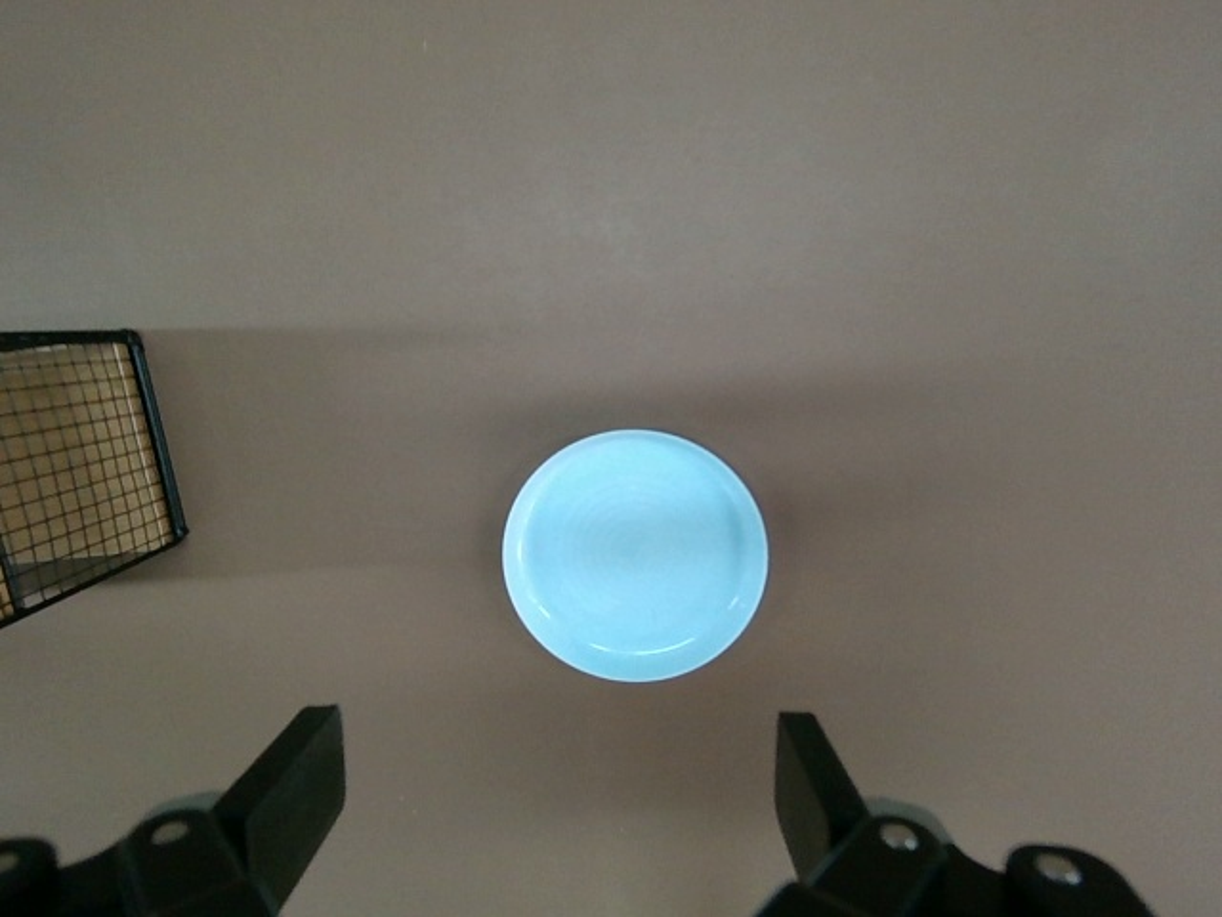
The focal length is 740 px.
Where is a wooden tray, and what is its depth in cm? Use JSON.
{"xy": [79, 459], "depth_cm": 48.7}
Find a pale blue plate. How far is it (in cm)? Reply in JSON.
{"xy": [634, 554], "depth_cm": 53.4}
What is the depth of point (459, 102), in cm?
47.5
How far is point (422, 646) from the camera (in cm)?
55.9
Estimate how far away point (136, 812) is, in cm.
60.5
